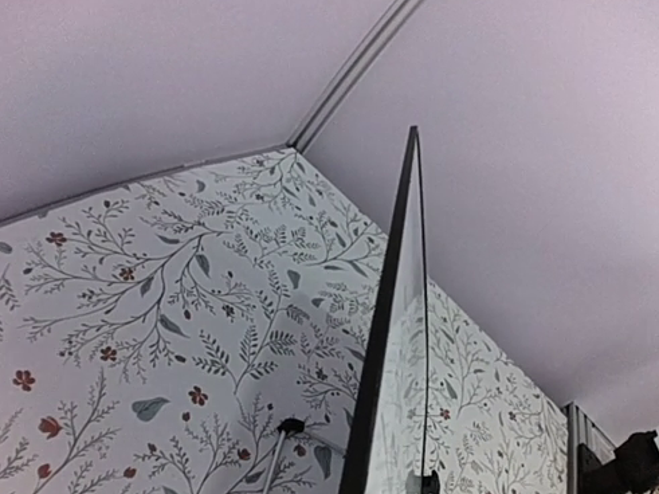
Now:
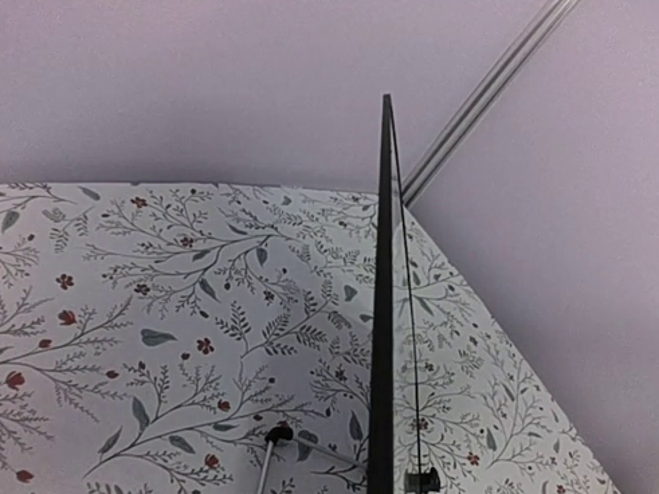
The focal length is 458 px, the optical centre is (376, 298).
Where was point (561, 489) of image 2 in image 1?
[512, 415]
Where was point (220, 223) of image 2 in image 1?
[150, 237]
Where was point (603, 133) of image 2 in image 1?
[509, 74]
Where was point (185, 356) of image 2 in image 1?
[186, 416]
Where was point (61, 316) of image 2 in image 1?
[42, 428]
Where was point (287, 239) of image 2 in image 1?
[219, 234]
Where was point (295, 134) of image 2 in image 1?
[201, 111]
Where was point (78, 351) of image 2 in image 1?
[83, 462]
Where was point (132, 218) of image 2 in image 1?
[57, 263]
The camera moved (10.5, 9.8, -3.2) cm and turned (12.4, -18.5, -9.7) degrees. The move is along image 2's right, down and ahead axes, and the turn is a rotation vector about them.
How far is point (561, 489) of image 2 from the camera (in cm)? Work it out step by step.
Match in image 1: (512, 415)
Lens distortion: too large to triangulate
Depth by eye: about 54.0 cm
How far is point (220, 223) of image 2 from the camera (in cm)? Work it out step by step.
Match in image 1: (150, 237)
Lens distortion: too large to triangulate
Depth by eye: about 50.8 cm
